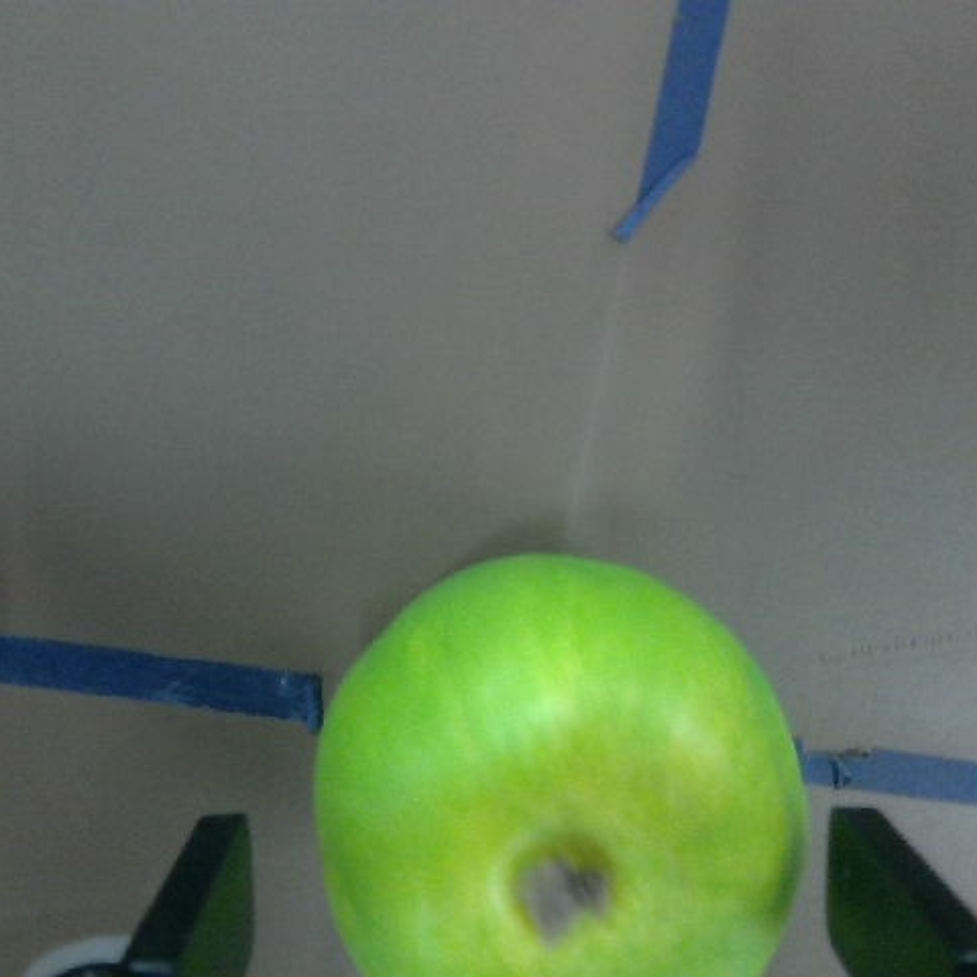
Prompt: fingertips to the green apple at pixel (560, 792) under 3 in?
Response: yes

